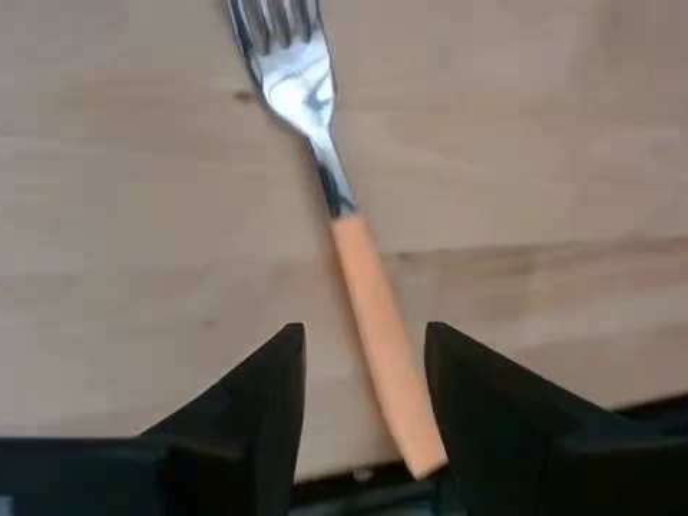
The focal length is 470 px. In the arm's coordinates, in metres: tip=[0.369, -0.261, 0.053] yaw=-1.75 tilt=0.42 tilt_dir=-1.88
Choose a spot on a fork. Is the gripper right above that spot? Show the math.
Fork: pixel (281, 43)
Where the gripper would land: (280, 261)
Gap right in the picture ≈ 0.003 m
Gap up in the picture ≈ 0.067 m
Picture right, in the arm's axes = (cos(yaw), sin(yaw)) = (cos(-1.75), sin(-1.75)) = (-0.178, -0.984)
Picture up, in the arm's axes = (-sin(yaw), cos(yaw)) = (0.984, -0.178)
Move = gap right × picture right + gap up × picture up = 0.003 × (-0.178, -0.984) + 0.067 × (0.984, -0.178) = (0.065, -0.015) m
New position = tip + move = (0.369, -0.261) + (0.065, -0.015) = (0.434, -0.276) m
Distance to move = √(0.065² + (-0.015)²) = 0.067 m
Lined up (within 0.02 m)? 0.067 ≥ 0.02, so no
